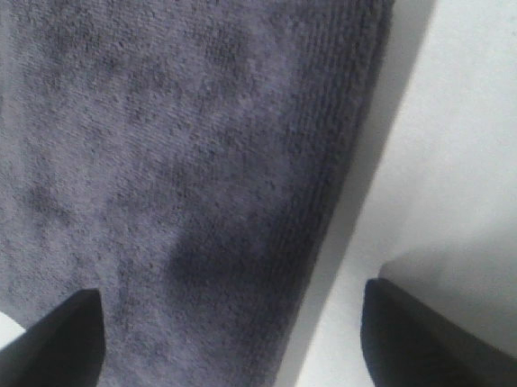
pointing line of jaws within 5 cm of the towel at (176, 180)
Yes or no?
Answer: Yes
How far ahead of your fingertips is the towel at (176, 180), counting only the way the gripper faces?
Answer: About 27 mm
